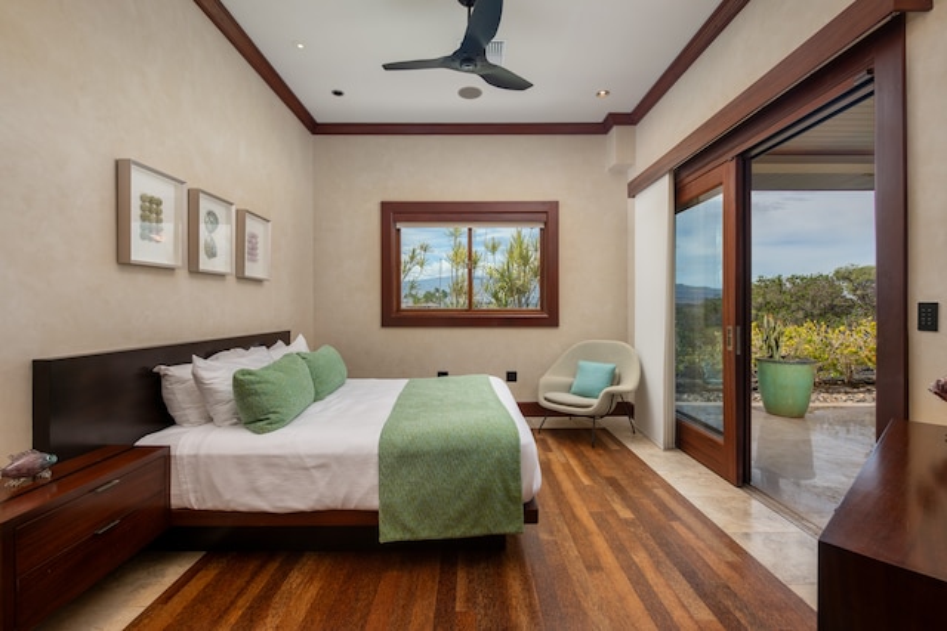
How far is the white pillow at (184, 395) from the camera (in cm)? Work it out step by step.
Opposite edges: (171, 365), (192, 426)
Physical size ≈ 34.2 cm
Size in the image = √((192 - 171)² + (426 - 365)²) = 65 px
Focal length ≈ 430 px
Distance = focal length · physical size / size in the image = 430 · 34.2 / 65 = 226.2 cm
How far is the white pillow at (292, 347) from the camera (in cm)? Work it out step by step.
Opposite edges: (268, 351), (307, 341)
Physical size ≈ 31.3 cm
Size in the image = √((307 - 268)² + (351 - 341)²) = 40 px
Distance = focal length · physical size / size in the image = 430 · 31.3 / 40 = 336.5 cm
